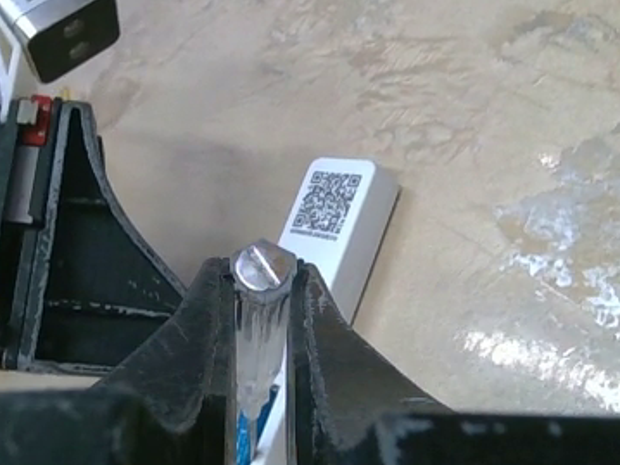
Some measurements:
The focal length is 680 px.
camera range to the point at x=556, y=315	0.216 meters
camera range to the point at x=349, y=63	0.331 meters
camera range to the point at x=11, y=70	0.240 meters
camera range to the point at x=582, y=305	0.213 meters
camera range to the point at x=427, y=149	0.277 meters
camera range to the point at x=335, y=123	0.318 meters
